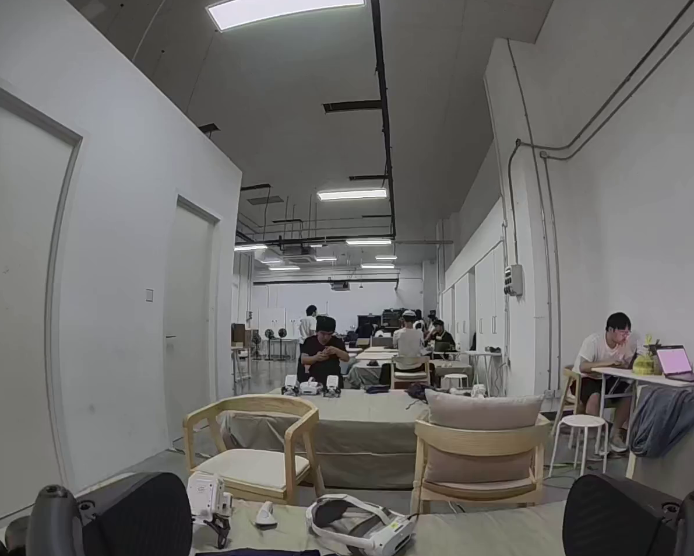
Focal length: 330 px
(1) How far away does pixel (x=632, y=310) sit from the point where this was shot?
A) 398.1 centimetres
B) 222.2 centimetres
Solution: B) 222.2 centimetres
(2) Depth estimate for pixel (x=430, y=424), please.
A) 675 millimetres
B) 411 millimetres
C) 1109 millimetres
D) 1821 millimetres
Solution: C) 1109 millimetres
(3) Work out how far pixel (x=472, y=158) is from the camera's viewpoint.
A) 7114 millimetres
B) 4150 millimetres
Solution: A) 7114 millimetres
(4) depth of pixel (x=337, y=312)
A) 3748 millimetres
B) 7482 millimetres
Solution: B) 7482 millimetres
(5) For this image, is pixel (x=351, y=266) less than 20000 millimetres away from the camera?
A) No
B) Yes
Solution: B) Yes
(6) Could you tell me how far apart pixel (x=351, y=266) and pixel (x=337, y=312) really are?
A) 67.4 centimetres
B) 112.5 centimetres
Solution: B) 112.5 centimetres
